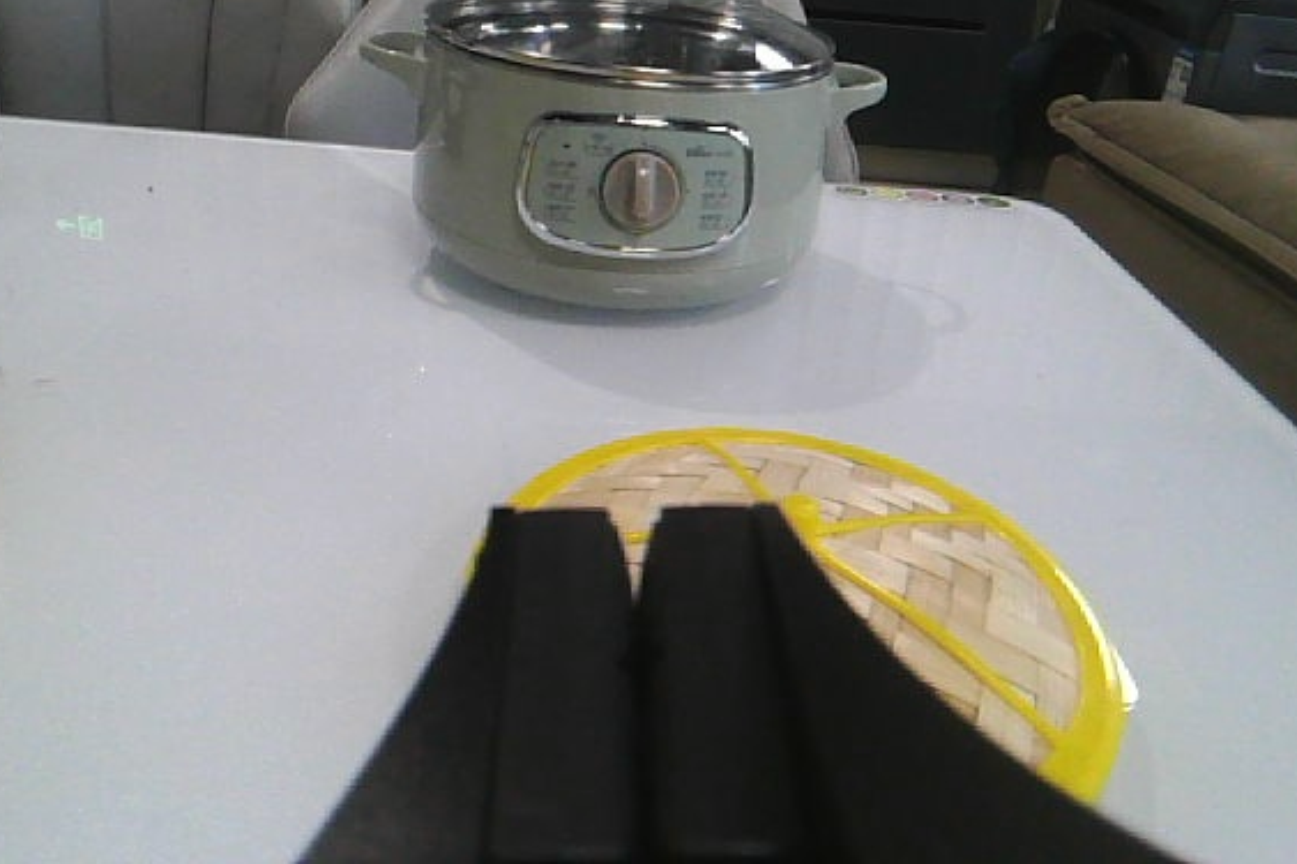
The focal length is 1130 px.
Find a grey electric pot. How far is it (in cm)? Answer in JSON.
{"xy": [623, 148], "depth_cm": 56.4}
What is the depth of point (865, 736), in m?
0.080
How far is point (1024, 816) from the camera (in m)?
0.071
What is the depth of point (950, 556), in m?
0.402
